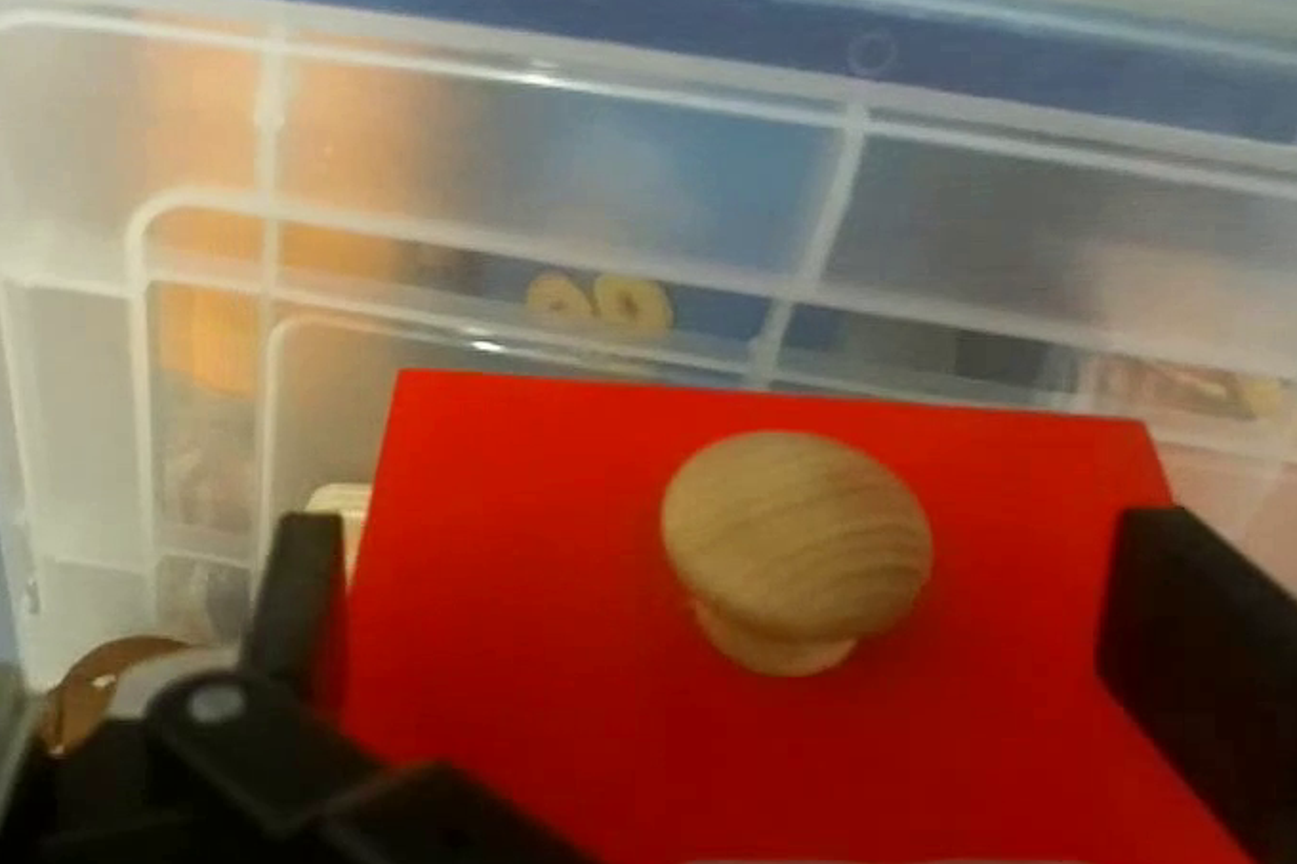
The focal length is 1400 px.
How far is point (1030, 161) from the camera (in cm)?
19.9
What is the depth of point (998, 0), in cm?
18.9
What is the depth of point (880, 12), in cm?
18.9
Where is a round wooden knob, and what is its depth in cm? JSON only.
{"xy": [792, 525], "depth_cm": 16.8}
